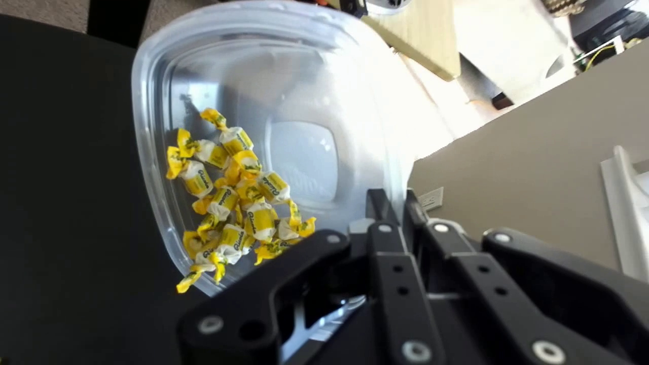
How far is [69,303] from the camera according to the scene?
1.003 ft

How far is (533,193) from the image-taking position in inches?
36.71

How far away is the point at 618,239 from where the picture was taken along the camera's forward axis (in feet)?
2.293

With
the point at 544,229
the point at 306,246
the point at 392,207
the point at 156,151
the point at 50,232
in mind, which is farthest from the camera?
the point at 544,229

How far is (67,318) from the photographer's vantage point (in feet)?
0.989

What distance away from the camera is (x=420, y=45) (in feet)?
1.779

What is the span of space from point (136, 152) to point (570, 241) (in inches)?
33.10

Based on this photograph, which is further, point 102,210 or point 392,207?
point 102,210

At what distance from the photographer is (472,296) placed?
9.1 centimetres

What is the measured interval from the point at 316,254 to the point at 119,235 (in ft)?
0.991

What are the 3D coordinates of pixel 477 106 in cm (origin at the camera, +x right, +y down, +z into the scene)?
(96.0, -48.8, 235.4)

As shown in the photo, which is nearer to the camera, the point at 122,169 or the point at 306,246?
the point at 306,246

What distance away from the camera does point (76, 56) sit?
0.388 m

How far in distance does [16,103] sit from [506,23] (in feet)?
7.278

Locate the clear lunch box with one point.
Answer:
(304, 86)

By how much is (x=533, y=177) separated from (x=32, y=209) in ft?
3.308

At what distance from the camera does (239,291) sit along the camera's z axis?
97 mm

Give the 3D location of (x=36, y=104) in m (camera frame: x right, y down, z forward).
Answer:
(-0.273, -0.074, 0.350)
